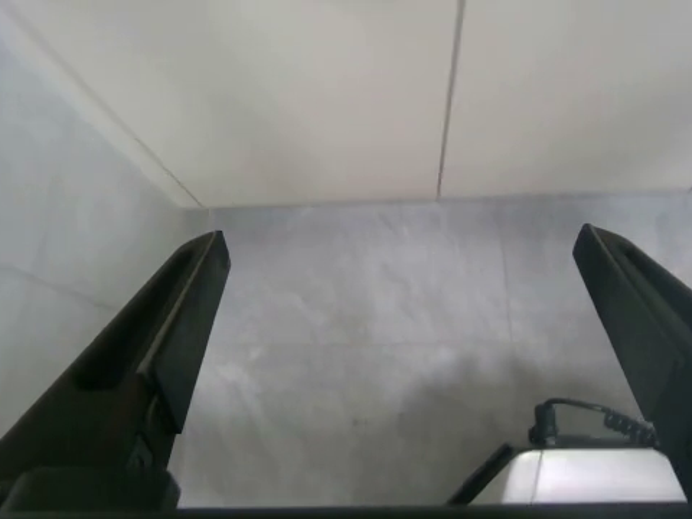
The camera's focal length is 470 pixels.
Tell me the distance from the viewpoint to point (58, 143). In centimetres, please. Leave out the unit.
54.3
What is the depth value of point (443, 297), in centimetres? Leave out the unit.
84.1
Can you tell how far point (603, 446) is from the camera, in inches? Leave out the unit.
20.5
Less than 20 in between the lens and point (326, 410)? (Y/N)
N
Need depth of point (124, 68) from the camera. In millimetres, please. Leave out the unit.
516
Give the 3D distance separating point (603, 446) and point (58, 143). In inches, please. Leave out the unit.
28.4
